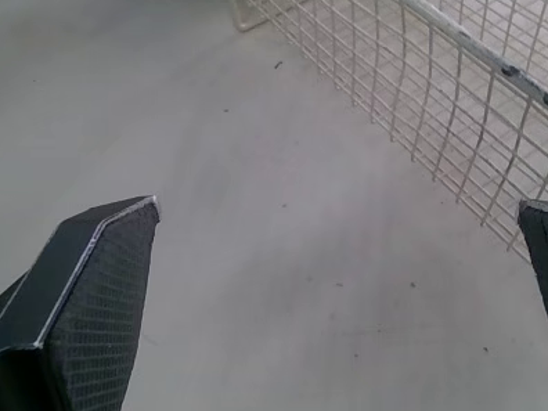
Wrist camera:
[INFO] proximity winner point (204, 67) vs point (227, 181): point (227, 181)
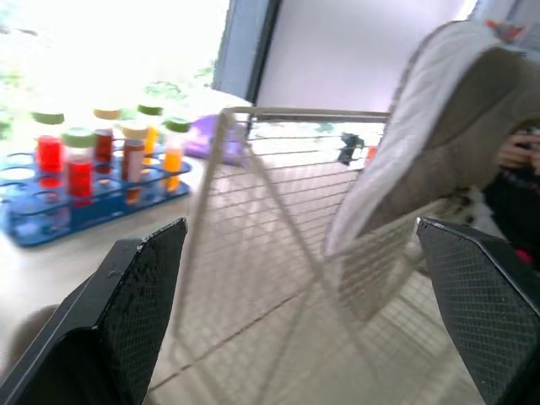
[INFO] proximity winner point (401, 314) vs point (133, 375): point (133, 375)
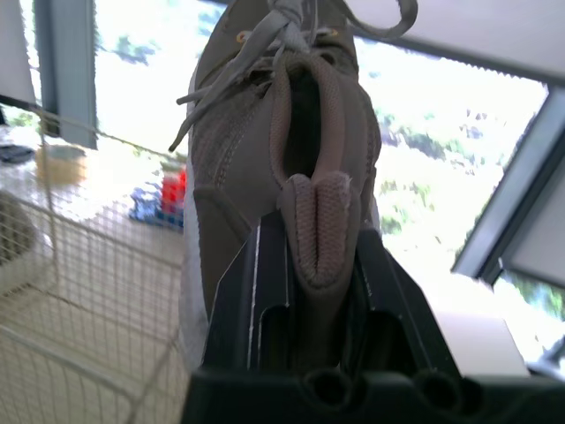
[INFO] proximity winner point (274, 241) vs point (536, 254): point (274, 241)
